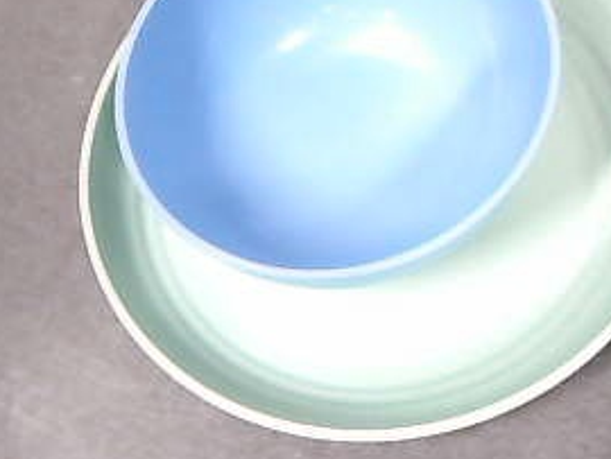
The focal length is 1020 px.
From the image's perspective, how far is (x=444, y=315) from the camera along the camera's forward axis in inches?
13.36

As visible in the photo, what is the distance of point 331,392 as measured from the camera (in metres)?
0.332

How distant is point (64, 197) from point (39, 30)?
3.03 inches

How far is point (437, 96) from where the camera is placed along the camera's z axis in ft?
1.227

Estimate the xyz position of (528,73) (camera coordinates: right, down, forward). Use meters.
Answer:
(0.072, -0.050, 0.343)

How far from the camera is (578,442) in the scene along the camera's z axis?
0.321 meters

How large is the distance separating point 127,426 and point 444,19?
0.604 ft

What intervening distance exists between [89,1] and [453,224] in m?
0.180

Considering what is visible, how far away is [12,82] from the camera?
0.407m

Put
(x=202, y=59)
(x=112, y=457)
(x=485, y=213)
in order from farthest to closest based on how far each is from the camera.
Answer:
(x=202, y=59)
(x=112, y=457)
(x=485, y=213)

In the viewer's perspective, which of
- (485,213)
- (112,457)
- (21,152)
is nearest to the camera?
(485,213)

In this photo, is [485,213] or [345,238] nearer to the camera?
[485,213]

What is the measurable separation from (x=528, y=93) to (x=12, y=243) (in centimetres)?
19.3

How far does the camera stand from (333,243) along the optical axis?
35.0 centimetres

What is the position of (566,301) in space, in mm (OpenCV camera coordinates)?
(82, 23, 330)

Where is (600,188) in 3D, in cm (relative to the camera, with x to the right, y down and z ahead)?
(9.6, -1.3, 34.5)

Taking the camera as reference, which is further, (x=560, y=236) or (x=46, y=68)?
(x=46, y=68)

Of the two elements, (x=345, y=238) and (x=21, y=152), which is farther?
(x=21, y=152)

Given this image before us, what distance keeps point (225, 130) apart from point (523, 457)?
0.155 m

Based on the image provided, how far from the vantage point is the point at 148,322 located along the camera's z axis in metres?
0.344

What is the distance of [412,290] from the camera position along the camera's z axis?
0.345 m

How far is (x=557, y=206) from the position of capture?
1.138ft
